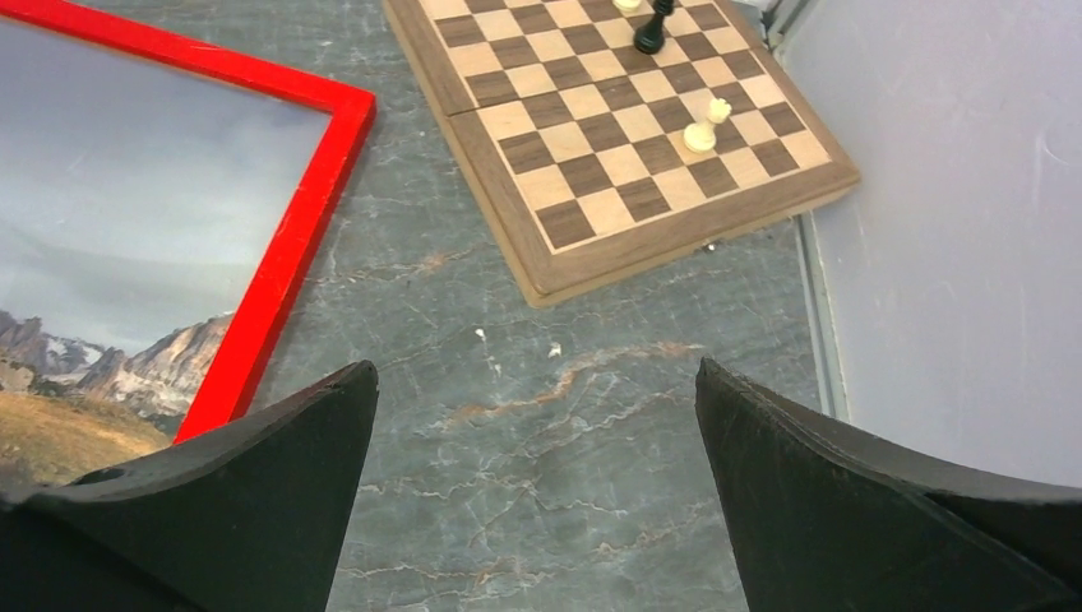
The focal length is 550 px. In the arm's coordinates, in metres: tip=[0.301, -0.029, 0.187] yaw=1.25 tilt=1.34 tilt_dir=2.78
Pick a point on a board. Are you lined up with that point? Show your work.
Board: at (565, 111)
Going straight down, the gripper lands at: (474, 476)
Error right in the image ≈ 0.048 m
Error up in the image ≈ 0.250 m
Image right, in the arm's axes = (cos(yaw), sin(yaw)) = (cos(1.25), sin(1.25)) = (0.315, 0.949)
Image up, in the arm's axes = (-sin(yaw), cos(yaw)) = (-0.949, 0.315)
Move = error right · image right + error up · image up = 0.048 · (0.315, 0.949) + 0.250 · (-0.949, 0.315) = (-0.222, 0.124) m
Goal = tip + move = (0.301, -0.029) + (-0.222, 0.124) = (0.079, 0.095) m
Length of the move = √((-0.222)² + 0.124²) = 0.254 m
Lined up (within 0.02 m)? 0.254 ≥ 0.02, so no
